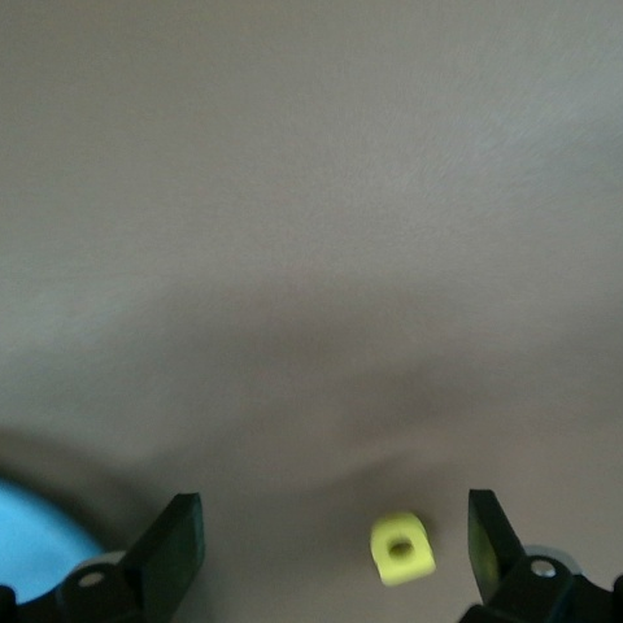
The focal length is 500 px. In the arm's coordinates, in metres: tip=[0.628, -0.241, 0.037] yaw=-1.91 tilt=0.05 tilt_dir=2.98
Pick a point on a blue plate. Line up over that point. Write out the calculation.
Blue plate: at (1, 537)
Going straight down, the gripper lands at: (343, 447)
Error right in the picture ≈ -0.141 m
Error up in the picture ≈ -0.032 m
Picture right, in the arm's axes = (cos(yaw), sin(yaw)) = (cos(-1.91), sin(-1.91)) = (-0.333, -0.943)
Picture up, in the arm's axes = (-sin(yaw), cos(yaw)) = (0.943, -0.333)
Move = error right × picture right + error up × picture up = -0.141 × (-0.333, -0.943) + (-0.032) × (0.943, -0.333) = (0.017, 0.144) m
Goal = tip + move = (0.628, -0.241) + (0.017, 0.144) = (0.645, -0.097) m
Distance to move = √(0.017² + 0.144²) = 0.145 m
Already lined up (within 0.02 m)? 0.145 ≥ 0.02, so no
